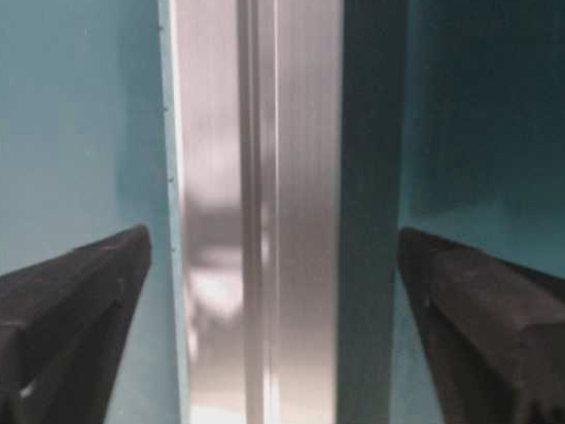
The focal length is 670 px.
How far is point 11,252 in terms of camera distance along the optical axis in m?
0.183

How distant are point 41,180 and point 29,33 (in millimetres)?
38

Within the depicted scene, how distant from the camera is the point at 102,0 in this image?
0.535 feet

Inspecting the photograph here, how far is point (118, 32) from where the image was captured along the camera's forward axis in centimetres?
16.5

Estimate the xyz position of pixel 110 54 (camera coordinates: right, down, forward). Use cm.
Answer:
(-4.3, -4.0, 16.7)

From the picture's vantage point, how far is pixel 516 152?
0.176m

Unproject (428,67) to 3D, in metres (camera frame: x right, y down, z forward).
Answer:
(0.037, -0.036, 0.169)

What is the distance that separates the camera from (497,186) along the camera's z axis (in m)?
0.179

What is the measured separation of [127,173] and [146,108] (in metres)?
0.018

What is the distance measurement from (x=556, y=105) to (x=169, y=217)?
105 millimetres

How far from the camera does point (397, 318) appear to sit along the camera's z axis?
0.191m

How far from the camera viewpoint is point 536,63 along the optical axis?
16.9 centimetres

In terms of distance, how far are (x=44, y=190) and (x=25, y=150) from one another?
1.2 centimetres

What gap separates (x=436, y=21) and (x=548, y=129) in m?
0.041

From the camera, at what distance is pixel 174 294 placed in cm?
18.8

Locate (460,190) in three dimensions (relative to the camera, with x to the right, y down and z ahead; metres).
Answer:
(0.047, -0.006, 0.179)

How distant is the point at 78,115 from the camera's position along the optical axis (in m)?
0.172

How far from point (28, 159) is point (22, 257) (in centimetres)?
2.8
